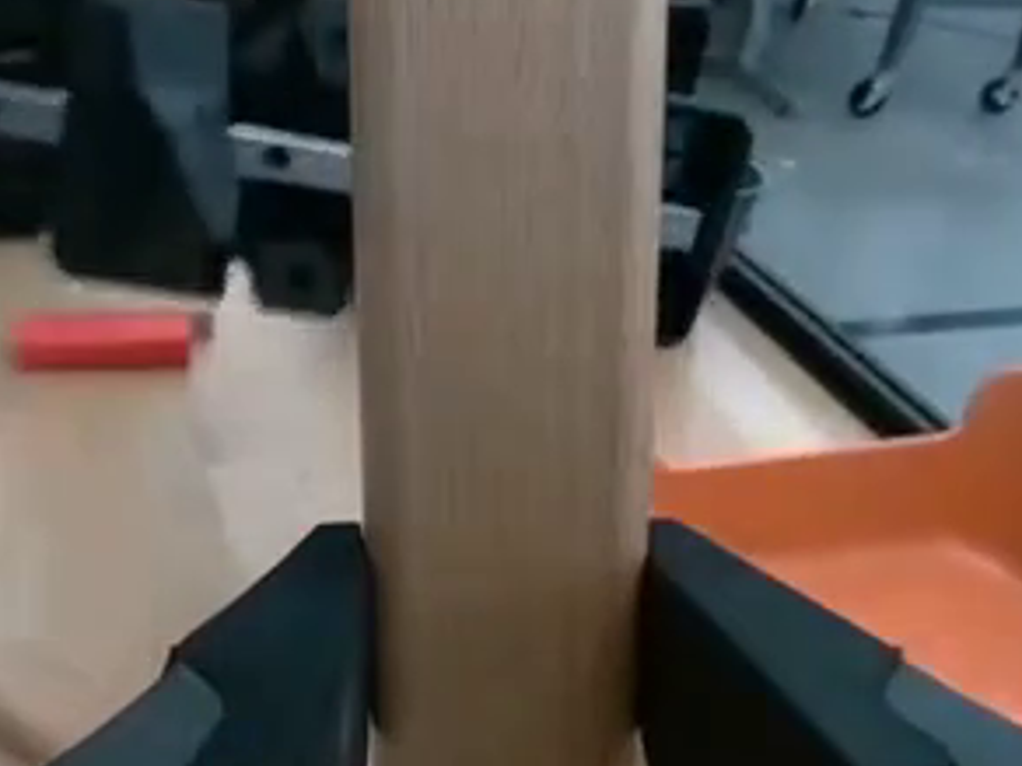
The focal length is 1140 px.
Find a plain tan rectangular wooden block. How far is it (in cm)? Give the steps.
Position in the image: (509, 320)
Edge pixels: (358, 376), (652, 376)
Apparent size = 652 − 358 = 294 px
Physical size ≈ 2.4 cm
Depth = focal length × physical size / apparent size = 1140 × 2.4 / 294 = 9.3 cm
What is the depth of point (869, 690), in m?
0.071
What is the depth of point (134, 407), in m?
0.471
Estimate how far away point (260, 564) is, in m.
0.401
